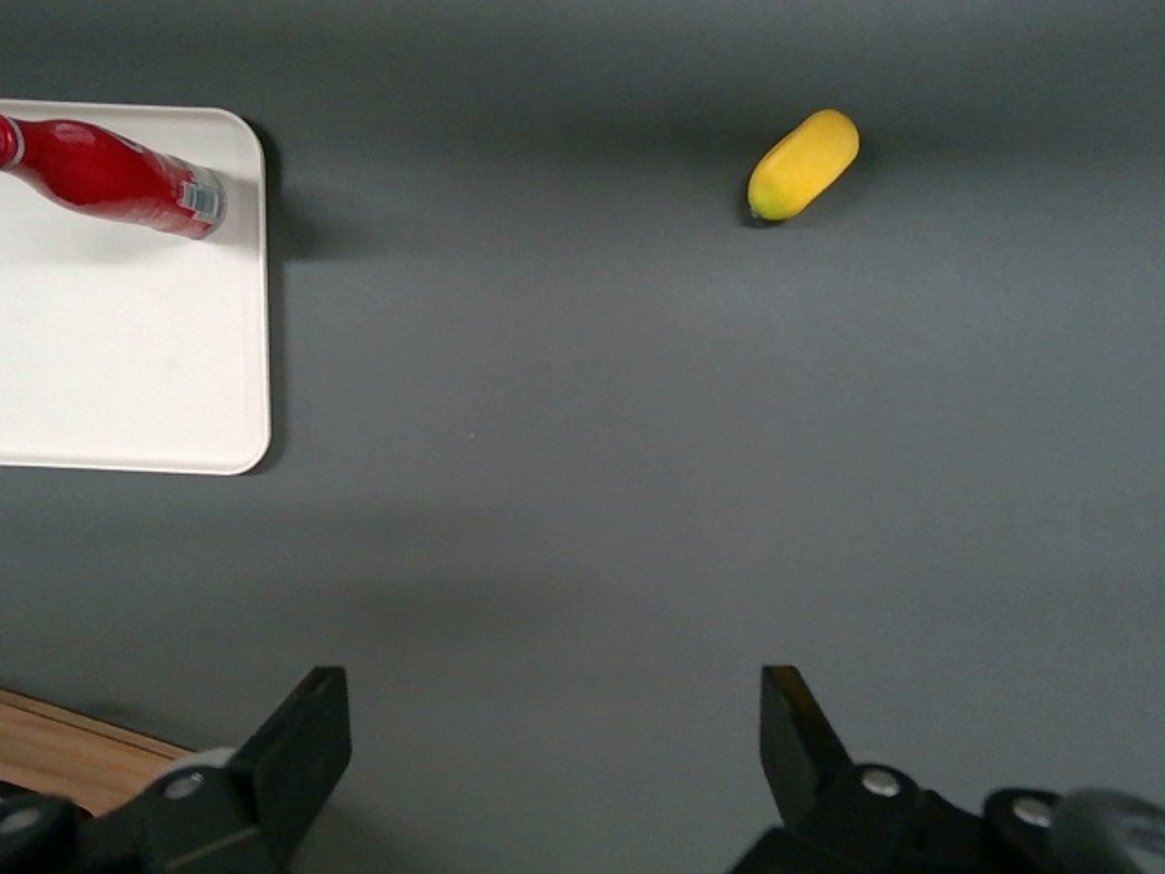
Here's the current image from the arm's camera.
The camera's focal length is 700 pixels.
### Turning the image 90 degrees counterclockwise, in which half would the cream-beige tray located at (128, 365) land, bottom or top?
bottom

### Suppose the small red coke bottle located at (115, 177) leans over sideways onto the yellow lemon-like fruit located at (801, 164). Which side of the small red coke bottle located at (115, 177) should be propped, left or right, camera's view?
right

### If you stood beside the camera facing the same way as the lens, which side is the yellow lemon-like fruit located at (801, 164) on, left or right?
right

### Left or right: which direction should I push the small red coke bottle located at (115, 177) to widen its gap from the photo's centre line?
left

